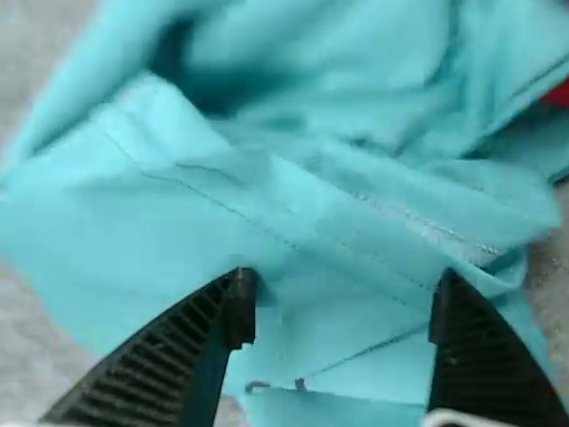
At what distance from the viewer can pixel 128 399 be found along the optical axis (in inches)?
3.41

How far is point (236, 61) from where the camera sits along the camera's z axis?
0.499 feet

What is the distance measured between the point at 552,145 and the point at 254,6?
3.83 inches

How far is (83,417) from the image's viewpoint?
0.081 meters

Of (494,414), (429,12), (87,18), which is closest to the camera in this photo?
(494,414)

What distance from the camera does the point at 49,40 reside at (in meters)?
0.171

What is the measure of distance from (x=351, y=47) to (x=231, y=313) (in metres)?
0.087

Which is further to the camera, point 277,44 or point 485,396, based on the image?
point 277,44

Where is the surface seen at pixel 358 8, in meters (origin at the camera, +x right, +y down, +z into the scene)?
(0.022, -0.061, 0.149)

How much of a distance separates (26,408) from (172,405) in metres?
0.116

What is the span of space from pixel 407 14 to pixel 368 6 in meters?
0.012

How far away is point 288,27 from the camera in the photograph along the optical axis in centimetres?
15.1

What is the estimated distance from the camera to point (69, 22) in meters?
0.171

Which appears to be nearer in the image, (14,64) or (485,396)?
(485,396)

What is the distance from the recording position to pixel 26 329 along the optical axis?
0.566 ft

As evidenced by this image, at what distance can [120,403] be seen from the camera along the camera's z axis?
8.5cm

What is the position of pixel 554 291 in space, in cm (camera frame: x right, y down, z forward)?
(8.6, 2.5, 16.6)
